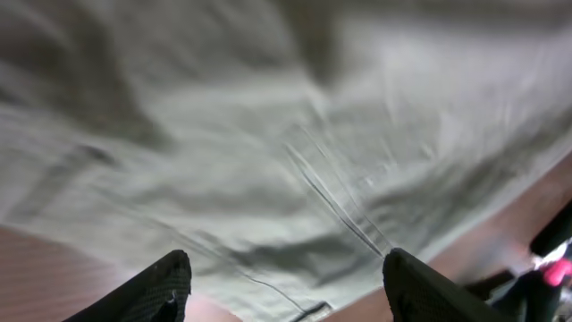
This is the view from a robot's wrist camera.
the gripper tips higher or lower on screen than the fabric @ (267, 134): lower
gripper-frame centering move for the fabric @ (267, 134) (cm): left: 1.0 and up: 2.0
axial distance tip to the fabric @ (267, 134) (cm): 6.6
